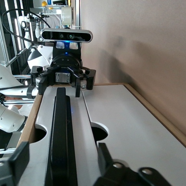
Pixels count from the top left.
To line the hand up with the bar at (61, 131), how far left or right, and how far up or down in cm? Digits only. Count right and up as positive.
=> [-0.3, 2.0]
